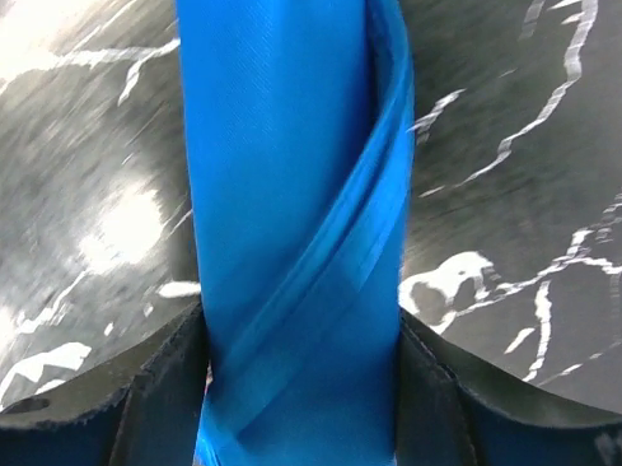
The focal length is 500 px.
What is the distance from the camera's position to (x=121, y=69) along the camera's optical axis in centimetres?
12.4

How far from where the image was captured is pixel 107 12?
0.119 metres

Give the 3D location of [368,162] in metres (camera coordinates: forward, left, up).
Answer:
(0.104, -0.012, 0.015)

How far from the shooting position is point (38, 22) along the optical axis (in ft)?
0.388

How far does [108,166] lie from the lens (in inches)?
5.21

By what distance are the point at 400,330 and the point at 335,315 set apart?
0.018 metres

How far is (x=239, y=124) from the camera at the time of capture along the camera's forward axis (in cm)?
10.2

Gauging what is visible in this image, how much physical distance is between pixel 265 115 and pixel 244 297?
4.0 centimetres

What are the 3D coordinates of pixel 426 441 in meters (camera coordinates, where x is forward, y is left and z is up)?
(0.090, -0.021, -0.038)

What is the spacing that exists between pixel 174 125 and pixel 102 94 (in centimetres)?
1.9

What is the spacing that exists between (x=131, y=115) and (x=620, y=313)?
16.4 cm

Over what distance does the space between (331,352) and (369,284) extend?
1.8cm

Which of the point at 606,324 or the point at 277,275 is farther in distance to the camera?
the point at 606,324

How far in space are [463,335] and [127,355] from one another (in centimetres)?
10.9

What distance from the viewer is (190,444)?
11.5 centimetres

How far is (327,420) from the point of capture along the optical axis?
118mm

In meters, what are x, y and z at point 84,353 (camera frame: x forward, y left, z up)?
(0.152, 0.071, -0.038)

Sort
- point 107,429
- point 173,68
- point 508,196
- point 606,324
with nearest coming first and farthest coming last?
point 107,429
point 173,68
point 508,196
point 606,324

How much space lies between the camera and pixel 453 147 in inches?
5.49

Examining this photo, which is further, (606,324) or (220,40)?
(606,324)

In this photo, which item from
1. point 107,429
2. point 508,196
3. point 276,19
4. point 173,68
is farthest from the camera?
point 508,196

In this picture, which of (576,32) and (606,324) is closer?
(576,32)

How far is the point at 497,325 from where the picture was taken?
0.163m
